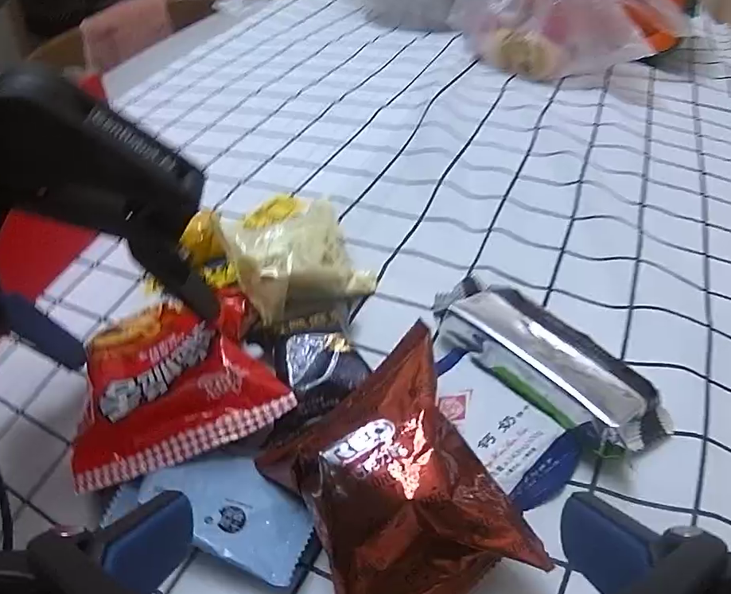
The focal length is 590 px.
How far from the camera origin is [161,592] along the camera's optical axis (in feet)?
0.67

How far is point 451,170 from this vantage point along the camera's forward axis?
0.42 meters

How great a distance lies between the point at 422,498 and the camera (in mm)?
177

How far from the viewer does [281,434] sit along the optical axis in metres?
0.24

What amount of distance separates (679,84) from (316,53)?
0.40m

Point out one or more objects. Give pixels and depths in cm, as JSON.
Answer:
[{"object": "dark-red foil bag", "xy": [409, 495], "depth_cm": 17.7}, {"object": "silver pack", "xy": [551, 366], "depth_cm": 24.6}, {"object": "white-and-blue pack", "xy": [512, 439], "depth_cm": 23.1}, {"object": "light-blue packet", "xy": [241, 518], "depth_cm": 20.9}]

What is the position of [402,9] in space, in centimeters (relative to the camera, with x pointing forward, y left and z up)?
(67.4, -4.4, 35.8)

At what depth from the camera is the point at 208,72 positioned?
0.63 m

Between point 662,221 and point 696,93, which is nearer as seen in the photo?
point 662,221

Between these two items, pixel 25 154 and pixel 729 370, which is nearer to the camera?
pixel 25 154

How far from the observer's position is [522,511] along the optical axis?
8.69 inches

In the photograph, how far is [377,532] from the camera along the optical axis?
178 mm

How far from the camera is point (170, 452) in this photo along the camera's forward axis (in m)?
0.23

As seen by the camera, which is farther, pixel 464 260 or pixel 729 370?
pixel 464 260

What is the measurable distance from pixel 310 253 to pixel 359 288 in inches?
1.41

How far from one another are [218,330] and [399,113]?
30.9 cm

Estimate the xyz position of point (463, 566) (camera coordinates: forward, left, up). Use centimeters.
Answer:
(18.4, -3.3, -9.1)

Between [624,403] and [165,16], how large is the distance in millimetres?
956
